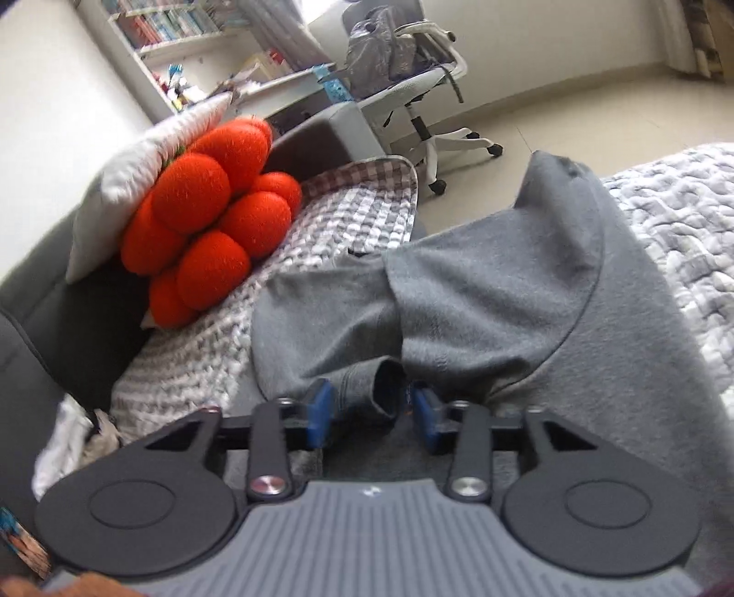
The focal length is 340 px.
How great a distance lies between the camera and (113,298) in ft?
1.972

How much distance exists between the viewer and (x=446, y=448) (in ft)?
0.292

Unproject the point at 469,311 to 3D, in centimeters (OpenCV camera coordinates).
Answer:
(5.3, 0.4, 17.5)

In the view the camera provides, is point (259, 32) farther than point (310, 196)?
Yes

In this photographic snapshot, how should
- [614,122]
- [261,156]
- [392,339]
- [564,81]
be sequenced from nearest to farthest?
[392,339], [261,156], [614,122], [564,81]

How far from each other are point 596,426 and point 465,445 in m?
0.074

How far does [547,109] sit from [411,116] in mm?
815

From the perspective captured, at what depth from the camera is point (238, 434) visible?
0.084 m

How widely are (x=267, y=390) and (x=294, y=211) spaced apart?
0.430 m

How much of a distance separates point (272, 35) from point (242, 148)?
1704 millimetres

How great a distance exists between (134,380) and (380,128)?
6.074 feet

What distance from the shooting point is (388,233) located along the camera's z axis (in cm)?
52.3

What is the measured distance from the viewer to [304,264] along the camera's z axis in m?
0.456

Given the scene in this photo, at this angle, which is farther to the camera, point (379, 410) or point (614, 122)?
point (614, 122)

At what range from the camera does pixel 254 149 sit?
50.4cm

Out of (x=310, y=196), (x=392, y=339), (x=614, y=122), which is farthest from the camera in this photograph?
(x=614, y=122)

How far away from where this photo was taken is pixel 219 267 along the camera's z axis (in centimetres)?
47.7

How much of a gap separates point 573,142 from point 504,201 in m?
0.501

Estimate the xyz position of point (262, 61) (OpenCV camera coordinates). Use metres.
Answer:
(-0.588, -1.337, 1.463)

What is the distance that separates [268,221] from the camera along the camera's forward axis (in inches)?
20.12

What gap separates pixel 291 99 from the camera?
127.8 centimetres

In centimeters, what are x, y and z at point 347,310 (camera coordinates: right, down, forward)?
(-1.6, 0.5, 25.4)

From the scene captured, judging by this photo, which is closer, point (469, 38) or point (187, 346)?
point (187, 346)
